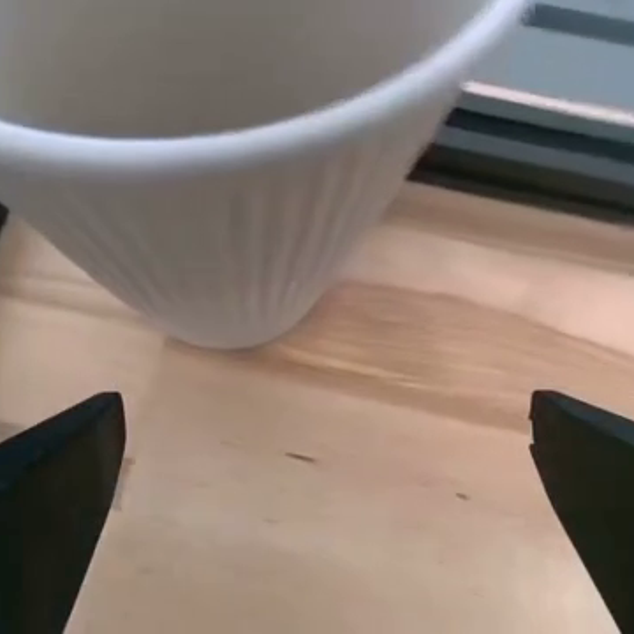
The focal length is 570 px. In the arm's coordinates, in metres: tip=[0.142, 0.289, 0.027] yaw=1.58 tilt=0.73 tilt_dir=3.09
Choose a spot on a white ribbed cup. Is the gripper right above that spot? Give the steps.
White ribbed cup: pixel (189, 159)
Going straight down, the gripper lands at: (313, 453)
Error right in the picture: about -0.022 m
Error up in the picture: about 0.012 m
Picture right, in the arm's axes = (cos(yaw), sin(yaw)) = (cos(1.58), sin(1.58)) = (-0.009, 1.000)
Picture up, in the arm's axes = (-sin(yaw), cos(yaw)) = (-1.000, -0.009)
Move = error right * picture right + error up * picture up = -0.022 * (-0.009, 1.000) + 0.012 * (-1.000, -0.009) = (-0.012, -0.022) m
Target = tip + move = (0.142, 0.289) + (-0.012, -0.022) = (0.130, 0.267) m
Length of the move = sqrt((-0.012)^2 + (-0.022)^2) = 0.025 m
Lined up (within 0.02 m)? 0.025 >= 0.02, so no
